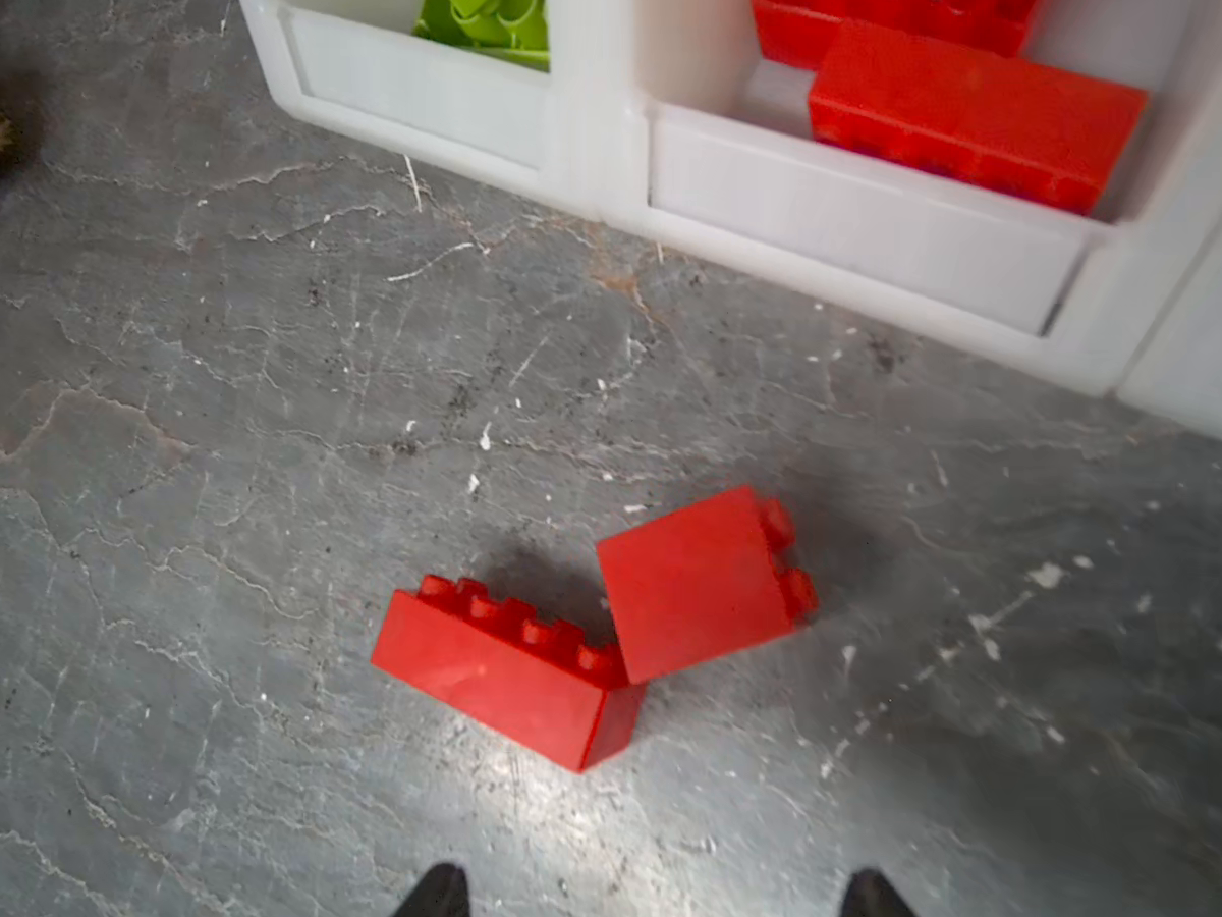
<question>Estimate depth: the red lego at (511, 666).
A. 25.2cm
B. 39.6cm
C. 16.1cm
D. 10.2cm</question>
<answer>C</answer>
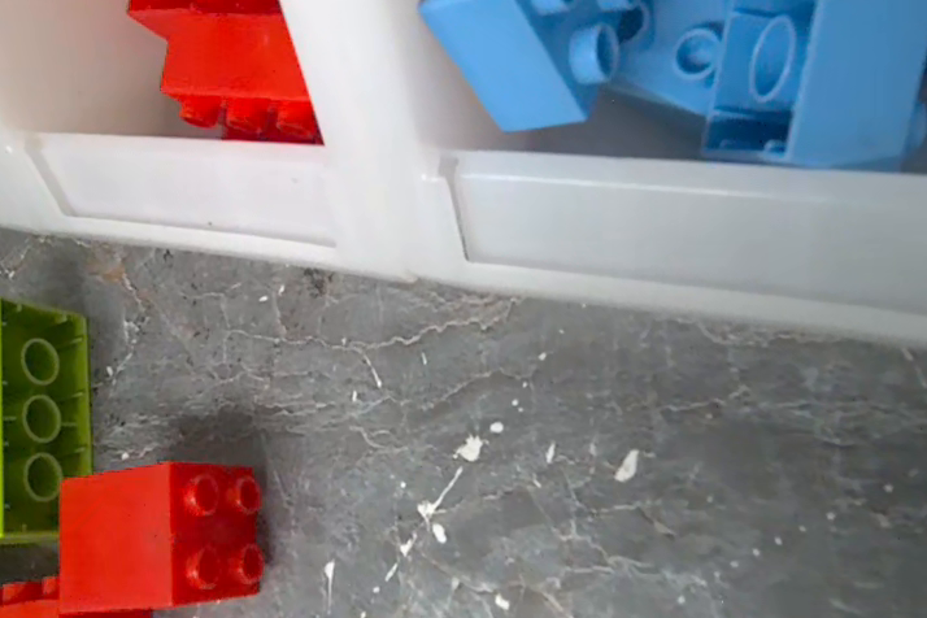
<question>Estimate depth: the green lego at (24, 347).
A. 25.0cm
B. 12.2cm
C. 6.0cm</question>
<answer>A</answer>
